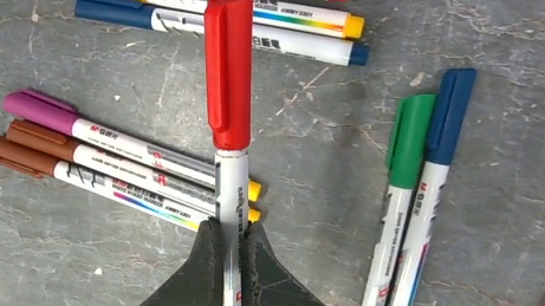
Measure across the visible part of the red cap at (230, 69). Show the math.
Real span: about 1.2 cm
Edge pixels: (206, 69), (251, 69)
Apparent span = 251 - 206 = 45 px
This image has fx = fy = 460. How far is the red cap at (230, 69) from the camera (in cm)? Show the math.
Depth = focal length * real span / apparent span = 460 * 1.2 / 45 = 12.3 cm
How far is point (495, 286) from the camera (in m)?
0.211
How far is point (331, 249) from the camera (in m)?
0.225
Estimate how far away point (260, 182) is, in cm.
22.7
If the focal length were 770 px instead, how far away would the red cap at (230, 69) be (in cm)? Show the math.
Depth = focal length * real span / apparent span = 770 * 1.2 / 45 = 20.5 cm
